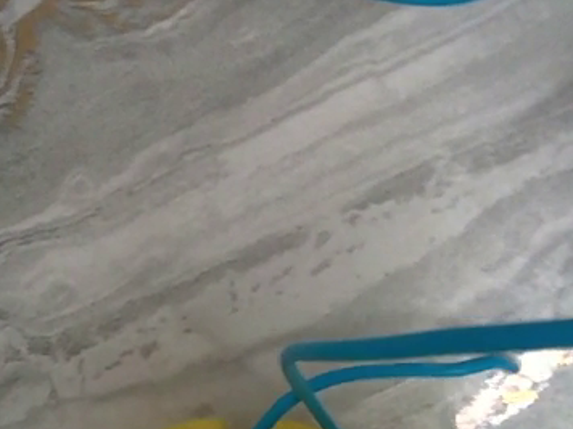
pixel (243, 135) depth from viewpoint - 9.0 cm.
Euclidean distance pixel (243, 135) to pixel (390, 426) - 4.7 cm.
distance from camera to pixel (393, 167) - 9.1 cm.
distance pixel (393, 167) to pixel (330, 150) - 0.9 cm.
